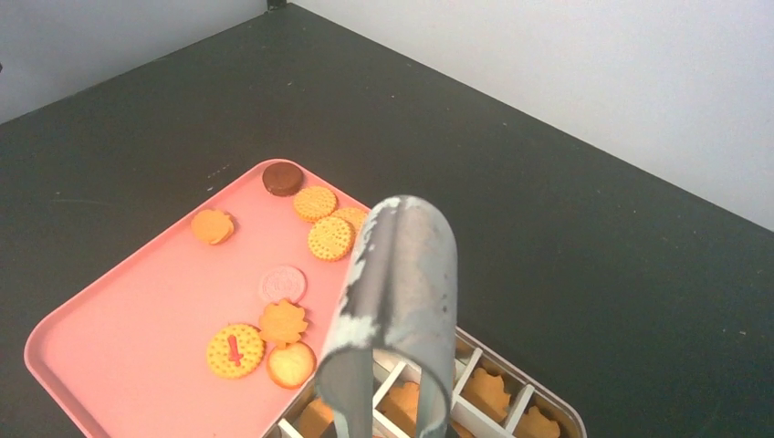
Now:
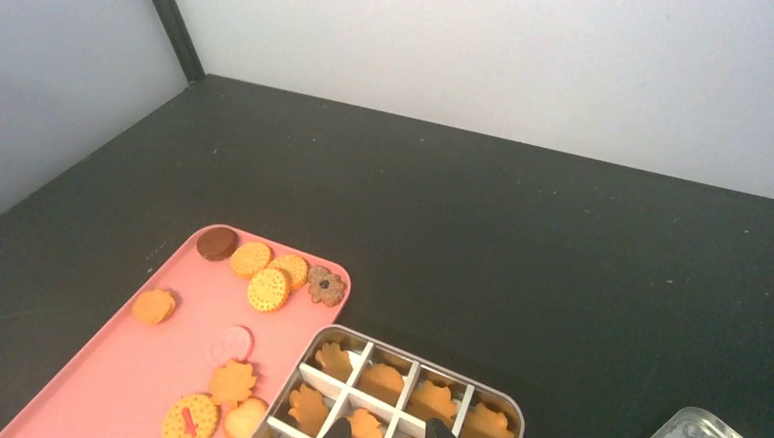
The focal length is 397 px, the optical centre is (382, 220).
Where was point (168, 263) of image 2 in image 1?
[231, 186]
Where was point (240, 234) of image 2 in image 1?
[307, 174]
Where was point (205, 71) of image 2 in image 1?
[287, 0]
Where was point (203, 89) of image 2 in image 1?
[283, 17]
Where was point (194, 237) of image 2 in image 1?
[261, 167]
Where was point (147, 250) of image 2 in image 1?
[210, 168]
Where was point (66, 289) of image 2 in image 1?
[125, 188]
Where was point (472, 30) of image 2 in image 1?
[595, 19]
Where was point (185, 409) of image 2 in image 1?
[232, 336]
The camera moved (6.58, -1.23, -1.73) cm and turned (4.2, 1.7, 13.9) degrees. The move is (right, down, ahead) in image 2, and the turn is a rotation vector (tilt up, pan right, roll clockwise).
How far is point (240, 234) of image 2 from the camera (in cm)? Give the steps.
In image 1: (307, 174)
Lens distortion: small
Corrected for the turn = (307, 174) rotated by (-4.2, -1.7, -13.9) degrees = (290, 224)
Shift in x = 290 - 240 = 50 px
Pixels from centre = 290 - 382 = -92 px
Depth = (focal length * move right - pixels from centre * move ahead) / shift = (397 * 6.58 - (-92) * (-1.73)) / 50 = (2612.26 - 159.16) / 50 = 2453.1 / 50 = 49.1 cm
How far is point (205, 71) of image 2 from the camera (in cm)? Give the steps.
In image 1: (287, 0)
Lens distortion: small
Corrected for the turn = (287, 0) rotated by (-4.2, -1.7, -13.9) degrees = (233, 64)
Shift in x = 233 - 205 = 28 px
Pixels from centre = 233 - 382 = -149 px
Depth = (focal length * move right - pixels from centre * move ahead) / shift = (397 * 6.58 - (-149) * (-1.73)) / 28 = (2612.26 - 257.77) / 28 = 2354.49 / 28 = 84.1 cm
